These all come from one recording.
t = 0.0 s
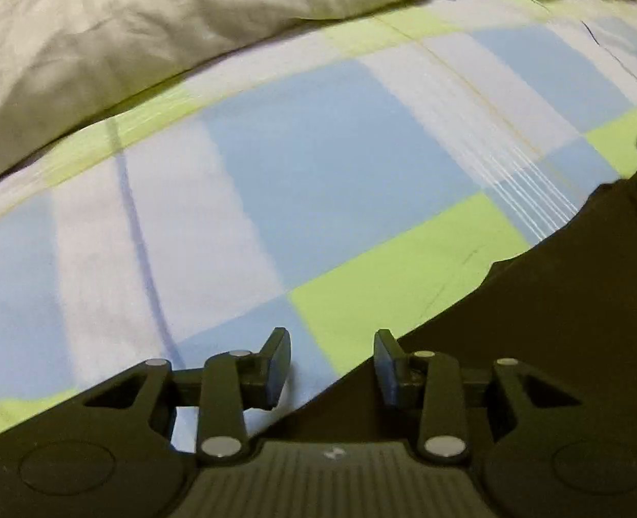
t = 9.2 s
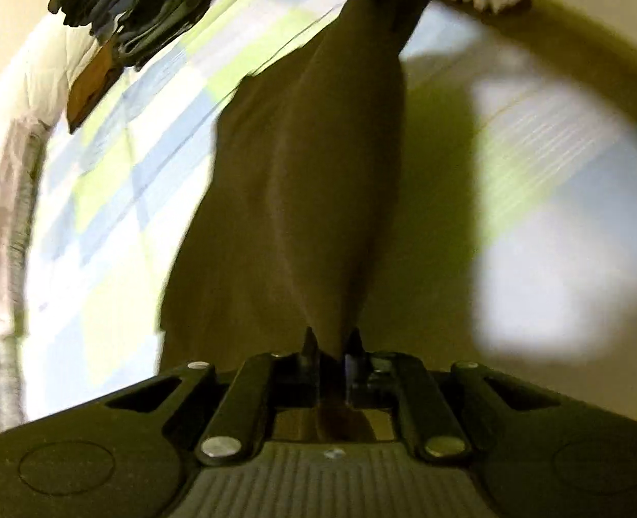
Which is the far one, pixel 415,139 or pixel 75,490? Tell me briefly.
Pixel 415,139.

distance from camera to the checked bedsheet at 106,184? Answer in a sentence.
The camera is 22.8 inches from the checked bedsheet at 106,184.

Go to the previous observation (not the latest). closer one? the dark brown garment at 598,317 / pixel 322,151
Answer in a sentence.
I'd say the dark brown garment at 598,317.

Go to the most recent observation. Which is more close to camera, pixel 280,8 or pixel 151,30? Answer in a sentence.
It looks like pixel 280,8 is nearer.

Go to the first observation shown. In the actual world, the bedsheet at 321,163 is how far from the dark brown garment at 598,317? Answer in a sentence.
They're about 7.8 inches apart.

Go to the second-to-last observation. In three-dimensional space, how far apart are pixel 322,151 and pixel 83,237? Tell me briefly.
roughly 6.8 inches

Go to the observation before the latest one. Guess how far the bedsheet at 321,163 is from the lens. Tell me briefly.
Looks like 9.7 inches.

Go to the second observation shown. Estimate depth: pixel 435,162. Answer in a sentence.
Its depth is about 10.0 inches.

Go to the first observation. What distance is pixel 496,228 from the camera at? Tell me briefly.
Close to 8.8 inches.

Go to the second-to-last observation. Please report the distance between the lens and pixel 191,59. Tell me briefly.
Estimated at 10.9 inches.

